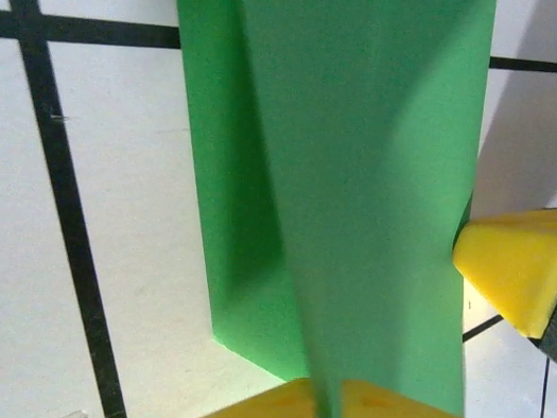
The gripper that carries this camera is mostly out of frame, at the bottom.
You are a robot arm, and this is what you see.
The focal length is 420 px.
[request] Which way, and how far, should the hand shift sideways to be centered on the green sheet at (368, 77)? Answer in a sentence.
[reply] The lateral move that lines the hand up with the green sheet at (368, 77) is 1.0cm to the right.
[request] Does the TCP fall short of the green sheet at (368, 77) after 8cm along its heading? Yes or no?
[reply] no
